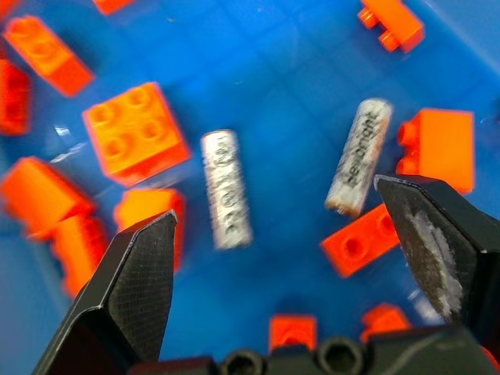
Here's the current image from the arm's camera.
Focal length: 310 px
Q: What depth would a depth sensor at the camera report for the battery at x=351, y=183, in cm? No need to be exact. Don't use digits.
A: Twelve centimetres.
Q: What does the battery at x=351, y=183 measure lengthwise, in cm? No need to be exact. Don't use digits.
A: Five centimetres.
